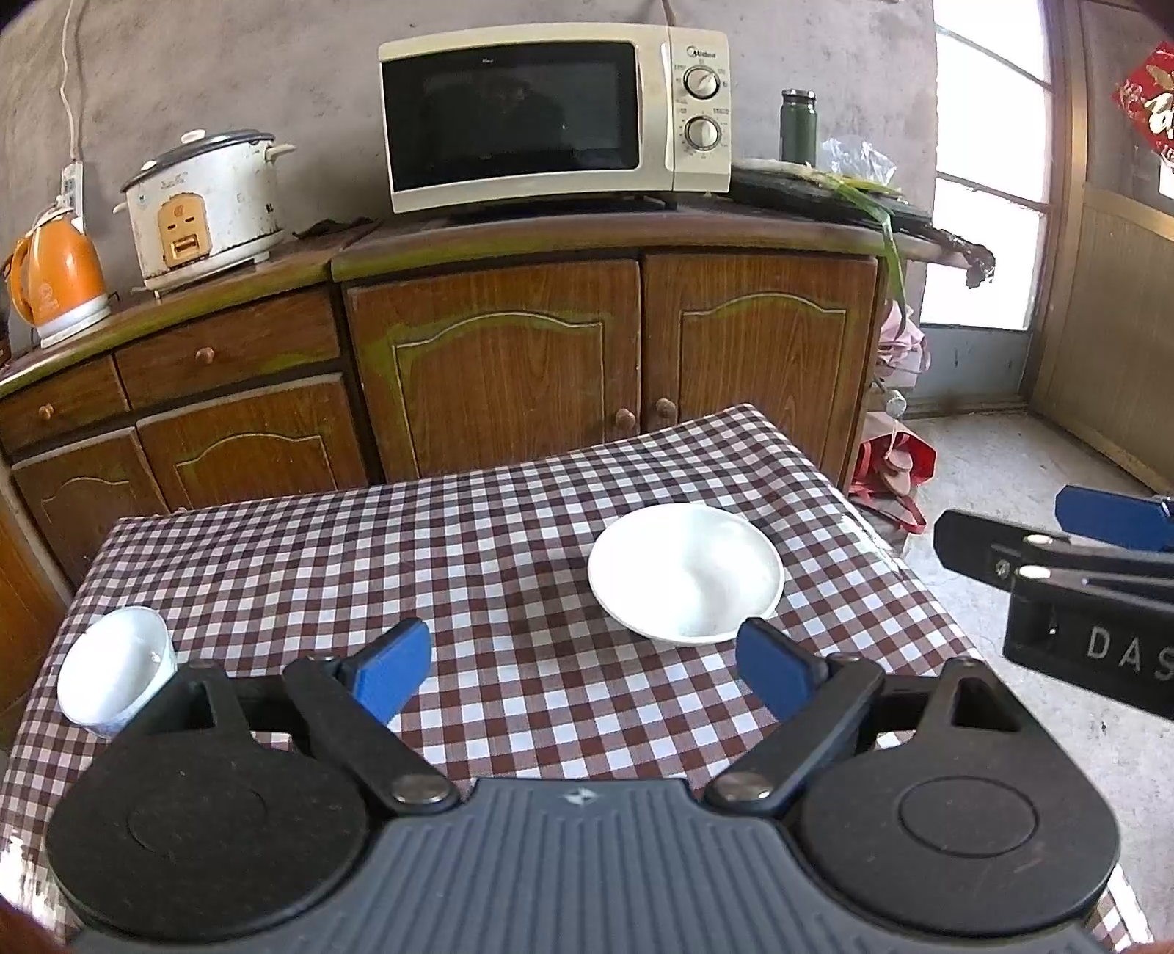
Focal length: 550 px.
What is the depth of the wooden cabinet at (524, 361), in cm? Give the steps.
Real span ~ 36.6 cm
Opposite edges: (365, 385), (640, 344)
Span in pixels = sqrt((640 - 365)**2 + (385 - 344)**2) = 278 px
Depth = focal length * real span / span in pixels = 550 * 36.6 / 278 = 72.4 cm
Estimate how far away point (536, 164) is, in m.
0.61
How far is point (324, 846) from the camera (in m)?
0.05
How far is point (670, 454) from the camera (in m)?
0.64
